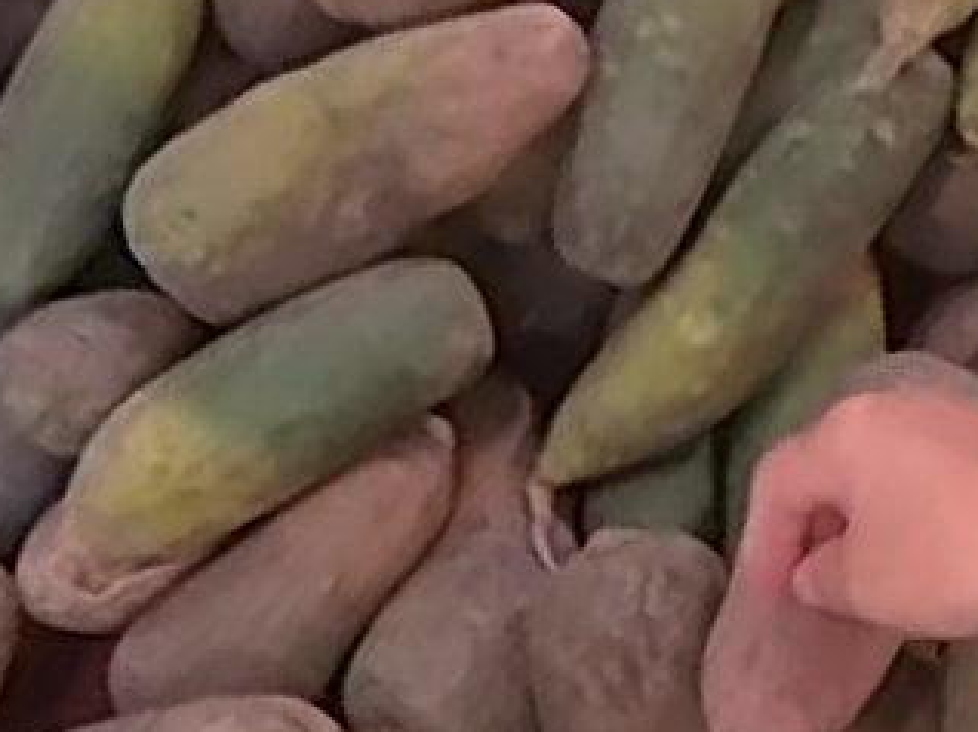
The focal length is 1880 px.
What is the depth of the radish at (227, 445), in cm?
67.7
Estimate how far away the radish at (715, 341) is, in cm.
69.7
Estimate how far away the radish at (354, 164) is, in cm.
66.5
